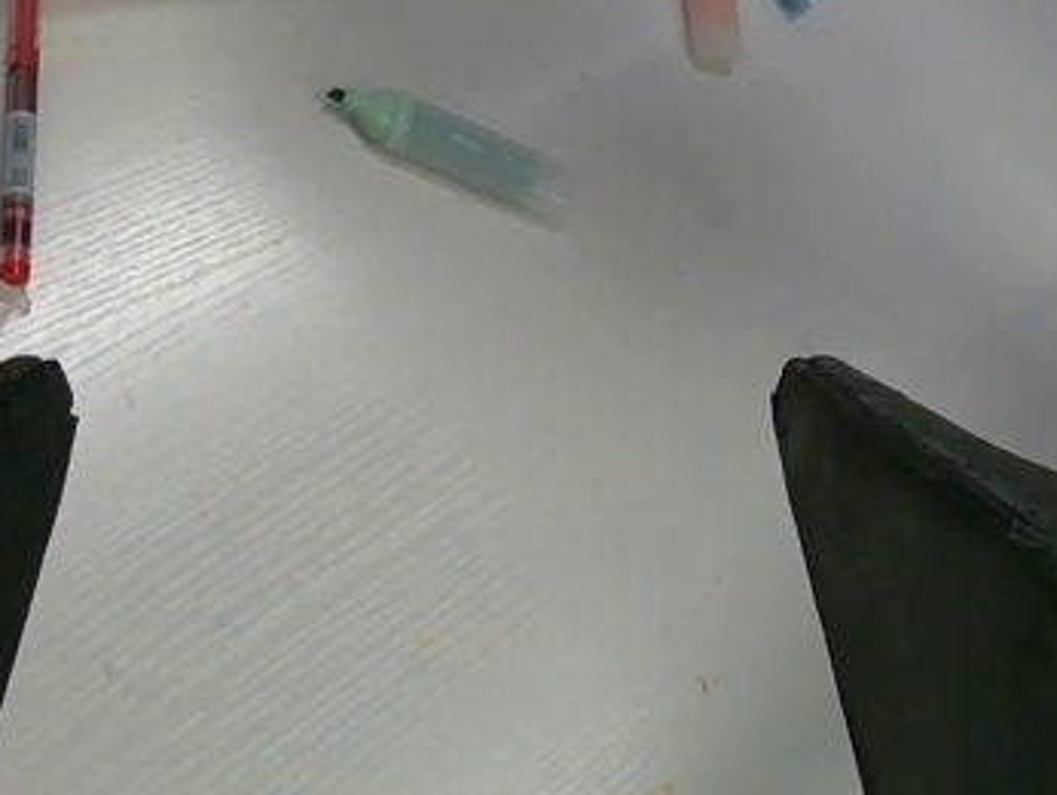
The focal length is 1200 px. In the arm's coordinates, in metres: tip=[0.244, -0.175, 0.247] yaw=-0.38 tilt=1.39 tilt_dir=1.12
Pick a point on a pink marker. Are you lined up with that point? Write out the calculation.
Pink marker: at (713, 25)
Going straight down, the gripper lands at: (126, 665)
Offset right in the picture: about 0.222 m
Offset up in the picture: about 0.287 m
Picture right, in the arm's axes = (cos(yaw), sin(yaw)) = (cos(-0.38), sin(-0.38)) = (0.929, -0.371)
Picture up, in the arm's axes = (-sin(yaw), cos(yaw)) = (0.371, 0.929)
Move = offset right * picture right + offset up * picture up = 0.222 * (0.929, -0.371) + 0.287 * (0.371, 0.929) = (0.313, 0.184) m
Goal = tip + move = (0.244, -0.175) + (0.313, 0.184) = (0.557, 0.009) m
Length of the move = sqrt(0.313^2 + 0.184^2) = 0.363 m
Lined up (within 0.02 m)? 0.363 >= 0.02, so no
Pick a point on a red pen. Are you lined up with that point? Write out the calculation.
Red pen: at (19, 87)
Going straight down, the gripper lands at: (126, 665)
Offset right in the picture: about -0.060 m
Offset up in the picture: about 0.176 m
Picture right, in the arm's axes = (cos(yaw), sin(yaw)) = (cos(-0.38), sin(-0.38)) = (0.929, -0.371)
Picture up, in the arm's axes = (-sin(yaw), cos(yaw)) = (0.371, 0.929)
Move = offset right * picture right + offset up * picture up = -0.060 * (0.929, -0.371) + 0.176 * (0.371, 0.929) = (0.010, 0.186) m
Goal = tip + move = (0.244, -0.175) + (0.010, 0.186) = (0.254, 0.011) m
Length of the move = sqrt(0.010^2 + 0.186^2) = 0.186 m
Lined up (within 0.02 m)? 0.186 >= 0.02, so no
